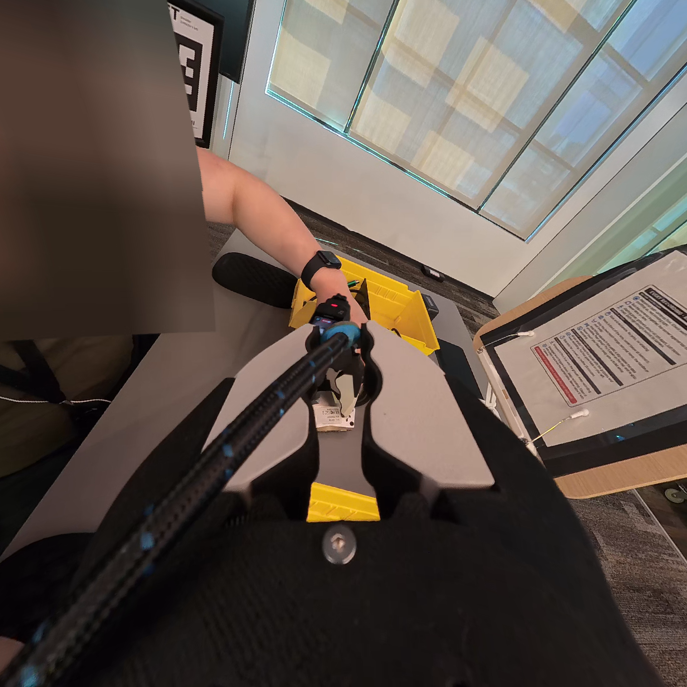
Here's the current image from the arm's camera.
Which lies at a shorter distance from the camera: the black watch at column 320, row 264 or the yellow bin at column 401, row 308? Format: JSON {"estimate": "black watch"}
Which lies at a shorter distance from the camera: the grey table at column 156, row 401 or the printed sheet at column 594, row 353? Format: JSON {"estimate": "grey table"}
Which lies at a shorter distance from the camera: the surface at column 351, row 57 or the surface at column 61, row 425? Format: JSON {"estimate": "surface at column 61, row 425"}
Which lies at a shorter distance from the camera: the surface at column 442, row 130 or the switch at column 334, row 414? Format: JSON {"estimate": "switch at column 334, row 414"}
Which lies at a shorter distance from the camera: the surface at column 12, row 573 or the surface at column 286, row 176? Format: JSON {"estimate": "surface at column 12, row 573"}
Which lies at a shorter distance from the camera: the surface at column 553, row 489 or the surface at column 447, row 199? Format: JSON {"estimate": "surface at column 553, row 489"}
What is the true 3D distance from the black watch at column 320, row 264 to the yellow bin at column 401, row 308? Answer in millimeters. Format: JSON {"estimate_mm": 351}
